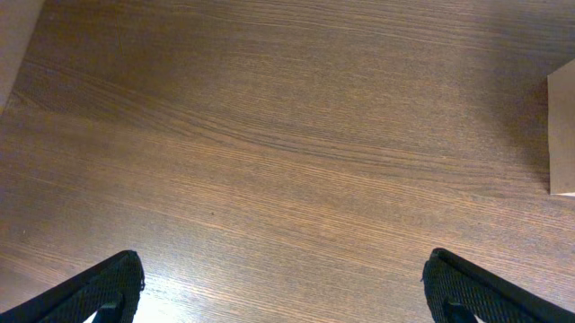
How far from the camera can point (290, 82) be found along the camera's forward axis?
368 millimetres

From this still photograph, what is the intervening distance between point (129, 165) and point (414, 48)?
389 millimetres

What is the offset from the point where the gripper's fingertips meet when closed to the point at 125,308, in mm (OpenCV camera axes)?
(-47, 10, -10)

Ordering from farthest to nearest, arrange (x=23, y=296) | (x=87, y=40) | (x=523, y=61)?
1. (x=87, y=40)
2. (x=23, y=296)
3. (x=523, y=61)

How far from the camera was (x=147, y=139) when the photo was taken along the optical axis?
38.3cm

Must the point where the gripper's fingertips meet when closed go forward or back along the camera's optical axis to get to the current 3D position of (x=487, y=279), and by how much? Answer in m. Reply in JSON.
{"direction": "back", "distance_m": 0.025}

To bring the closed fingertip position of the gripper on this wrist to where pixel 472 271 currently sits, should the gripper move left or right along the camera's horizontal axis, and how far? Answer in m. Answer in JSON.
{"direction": "right", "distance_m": 0.048}

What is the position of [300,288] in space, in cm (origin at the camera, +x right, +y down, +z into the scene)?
(1.4, 14.0, 32.2)

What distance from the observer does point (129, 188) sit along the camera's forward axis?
37.3 centimetres

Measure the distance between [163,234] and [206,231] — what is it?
5.5cm

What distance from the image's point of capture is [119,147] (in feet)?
1.270

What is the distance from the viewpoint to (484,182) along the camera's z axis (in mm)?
313

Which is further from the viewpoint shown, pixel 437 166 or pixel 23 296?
pixel 23 296

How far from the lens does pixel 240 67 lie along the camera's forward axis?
1.256ft

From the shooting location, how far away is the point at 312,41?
375 mm

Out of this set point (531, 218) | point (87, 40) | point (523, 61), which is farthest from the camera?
point (87, 40)

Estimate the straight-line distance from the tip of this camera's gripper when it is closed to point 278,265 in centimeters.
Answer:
24.8

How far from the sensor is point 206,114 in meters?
0.377

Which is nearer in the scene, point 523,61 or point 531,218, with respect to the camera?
point 531,218

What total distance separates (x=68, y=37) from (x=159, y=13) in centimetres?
14.9

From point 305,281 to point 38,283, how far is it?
34.2 centimetres

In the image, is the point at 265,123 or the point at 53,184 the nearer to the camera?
the point at 265,123

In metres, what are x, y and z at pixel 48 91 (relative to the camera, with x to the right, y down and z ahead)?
(-0.351, -0.103, 0.423)

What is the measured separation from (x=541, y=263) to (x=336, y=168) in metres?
0.227

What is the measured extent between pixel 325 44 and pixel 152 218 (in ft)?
1.015

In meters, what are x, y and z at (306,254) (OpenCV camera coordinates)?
(0.021, 0.103, 0.327)

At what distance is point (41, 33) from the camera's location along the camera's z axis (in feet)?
1.468
